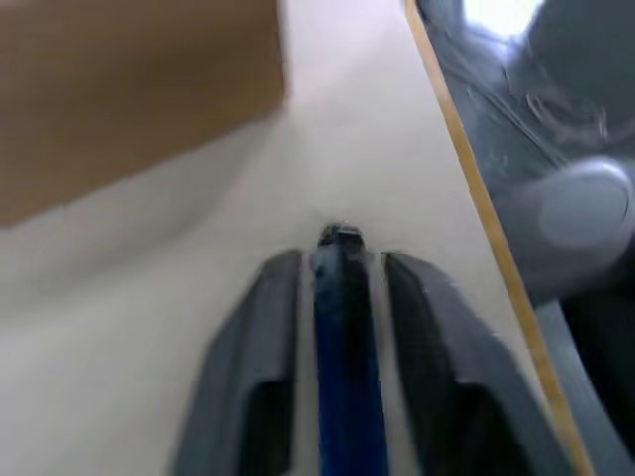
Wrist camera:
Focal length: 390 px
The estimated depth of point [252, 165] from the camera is 14 centimeters.
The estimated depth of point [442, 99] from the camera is 16 centimeters.
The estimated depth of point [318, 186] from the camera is 14 centimeters.
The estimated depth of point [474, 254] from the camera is 12 centimeters.
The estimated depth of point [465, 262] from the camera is 12 centimeters.
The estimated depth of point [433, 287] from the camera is 8 centimeters.
